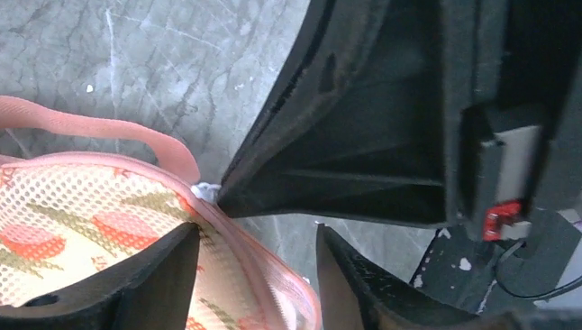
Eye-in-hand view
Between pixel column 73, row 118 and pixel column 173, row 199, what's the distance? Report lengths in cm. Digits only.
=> 11.6
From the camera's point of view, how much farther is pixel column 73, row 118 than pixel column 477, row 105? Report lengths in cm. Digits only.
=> 13.3
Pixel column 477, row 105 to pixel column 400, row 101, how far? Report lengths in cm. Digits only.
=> 2.1
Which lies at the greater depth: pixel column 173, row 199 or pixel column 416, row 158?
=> pixel column 173, row 199
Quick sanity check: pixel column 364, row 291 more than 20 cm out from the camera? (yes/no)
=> No
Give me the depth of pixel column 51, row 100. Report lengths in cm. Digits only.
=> 21.5
